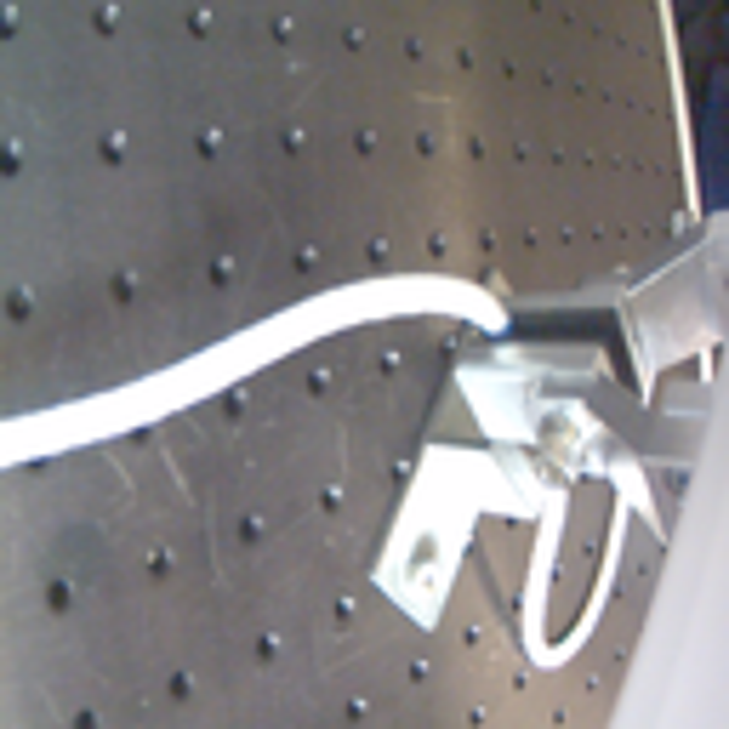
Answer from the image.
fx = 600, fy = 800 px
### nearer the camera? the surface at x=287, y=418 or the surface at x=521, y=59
the surface at x=287, y=418

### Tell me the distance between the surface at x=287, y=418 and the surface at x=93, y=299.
My estimate is 0.056 metres.

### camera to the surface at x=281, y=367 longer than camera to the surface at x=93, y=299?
Yes.

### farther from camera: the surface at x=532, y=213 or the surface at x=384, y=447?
The farther one is the surface at x=532, y=213.

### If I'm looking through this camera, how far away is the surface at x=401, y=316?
Roughly 0.182 metres from the viewpoint.

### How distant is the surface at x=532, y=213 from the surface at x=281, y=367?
approx 0.118 metres

